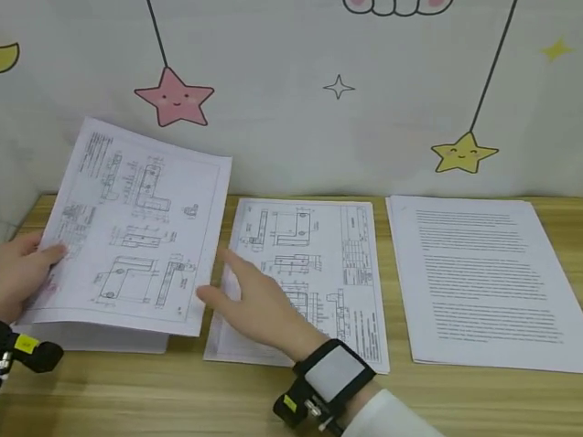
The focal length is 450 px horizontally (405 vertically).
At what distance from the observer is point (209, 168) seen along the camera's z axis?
0.64 metres

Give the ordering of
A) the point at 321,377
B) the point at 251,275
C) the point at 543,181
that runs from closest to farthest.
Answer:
the point at 321,377, the point at 251,275, the point at 543,181

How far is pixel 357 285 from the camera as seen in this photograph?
0.60 meters

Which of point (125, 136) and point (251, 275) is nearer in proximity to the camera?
point (251, 275)

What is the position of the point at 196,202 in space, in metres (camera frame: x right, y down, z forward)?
(-0.132, -0.025, 0.616)

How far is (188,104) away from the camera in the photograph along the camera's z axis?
0.59 meters

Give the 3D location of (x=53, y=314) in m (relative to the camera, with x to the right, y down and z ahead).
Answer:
(-0.259, 0.116, 0.481)

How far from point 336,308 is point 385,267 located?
10.1cm

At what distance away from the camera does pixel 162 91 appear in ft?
1.89

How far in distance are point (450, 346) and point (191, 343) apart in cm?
30.4

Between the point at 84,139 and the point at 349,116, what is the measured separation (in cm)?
35.8

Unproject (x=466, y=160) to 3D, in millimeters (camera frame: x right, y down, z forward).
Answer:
(254, -94, 664)

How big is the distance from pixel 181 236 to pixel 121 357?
0.573 feet

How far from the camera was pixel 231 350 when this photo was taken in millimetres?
529

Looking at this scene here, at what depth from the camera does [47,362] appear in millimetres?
448

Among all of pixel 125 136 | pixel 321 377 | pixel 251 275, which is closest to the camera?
pixel 321 377

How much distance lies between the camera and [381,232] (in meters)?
0.67

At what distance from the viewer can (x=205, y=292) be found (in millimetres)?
483

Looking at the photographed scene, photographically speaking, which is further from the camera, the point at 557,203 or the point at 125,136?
the point at 557,203

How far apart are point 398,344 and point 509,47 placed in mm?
403

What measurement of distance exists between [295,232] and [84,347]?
0.33 metres

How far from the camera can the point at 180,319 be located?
497mm

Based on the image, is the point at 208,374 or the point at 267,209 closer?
the point at 208,374
